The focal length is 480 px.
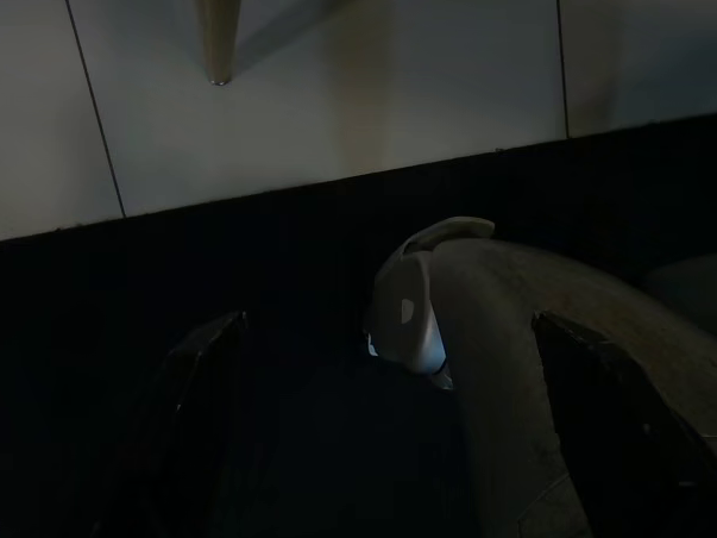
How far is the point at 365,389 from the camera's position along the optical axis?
1.601ft

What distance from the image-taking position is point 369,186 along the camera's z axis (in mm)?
478

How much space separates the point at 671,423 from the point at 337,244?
1.361 ft

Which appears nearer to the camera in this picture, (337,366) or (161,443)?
(161,443)

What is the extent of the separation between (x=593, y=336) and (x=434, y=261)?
17.4 centimetres

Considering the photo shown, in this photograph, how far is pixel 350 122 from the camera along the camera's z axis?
1.515 ft

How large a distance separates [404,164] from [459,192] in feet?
0.230

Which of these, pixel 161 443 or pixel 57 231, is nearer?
pixel 161 443

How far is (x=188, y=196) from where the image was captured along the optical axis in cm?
44.8

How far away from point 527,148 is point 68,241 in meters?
0.471

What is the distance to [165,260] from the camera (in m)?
0.458

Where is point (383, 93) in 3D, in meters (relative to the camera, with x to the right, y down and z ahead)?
(0.024, -0.171, 0.464)

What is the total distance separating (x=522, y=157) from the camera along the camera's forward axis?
0.516 meters

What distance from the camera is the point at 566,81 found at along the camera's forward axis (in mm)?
511

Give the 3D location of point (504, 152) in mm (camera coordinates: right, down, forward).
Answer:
(157, -124, 511)

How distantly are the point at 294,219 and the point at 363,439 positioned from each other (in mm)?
238

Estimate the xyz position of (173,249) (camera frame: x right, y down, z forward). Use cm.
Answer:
(-17.9, -1.9, 45.7)

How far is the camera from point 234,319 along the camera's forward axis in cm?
10.4

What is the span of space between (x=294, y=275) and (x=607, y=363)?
0.407m

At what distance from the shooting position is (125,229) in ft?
1.468
